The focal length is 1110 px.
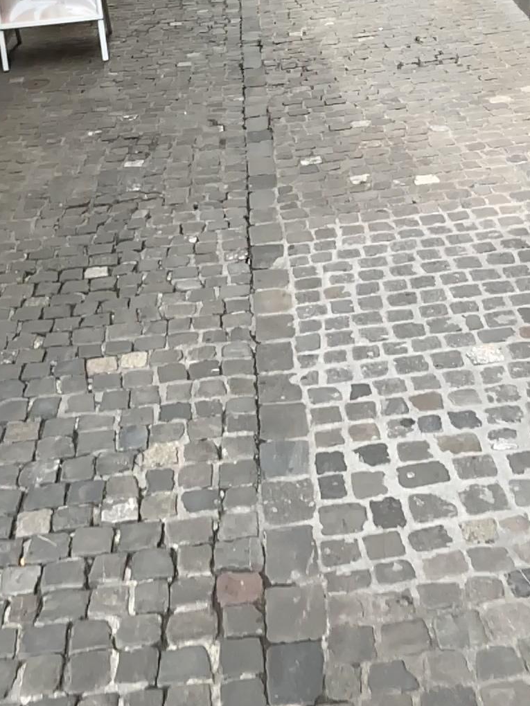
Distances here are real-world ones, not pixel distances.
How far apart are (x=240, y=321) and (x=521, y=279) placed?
3.01 ft

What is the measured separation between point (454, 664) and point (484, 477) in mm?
607

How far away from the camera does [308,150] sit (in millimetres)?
4816

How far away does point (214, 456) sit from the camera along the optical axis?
2.89 metres

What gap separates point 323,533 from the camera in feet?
8.45

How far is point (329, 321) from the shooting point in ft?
11.4

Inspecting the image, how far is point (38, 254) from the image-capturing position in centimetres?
414

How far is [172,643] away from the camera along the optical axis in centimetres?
232

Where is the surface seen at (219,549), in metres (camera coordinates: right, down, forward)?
(-0.10, 0.45, 2.57)

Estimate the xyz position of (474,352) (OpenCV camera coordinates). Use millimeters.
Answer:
(606, -2, 3213)

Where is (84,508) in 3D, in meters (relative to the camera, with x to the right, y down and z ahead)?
(-0.44, 0.38, 2.74)

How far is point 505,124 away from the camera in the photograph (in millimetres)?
4868

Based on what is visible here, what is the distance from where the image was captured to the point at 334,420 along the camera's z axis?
2983 millimetres

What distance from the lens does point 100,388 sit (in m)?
3.23
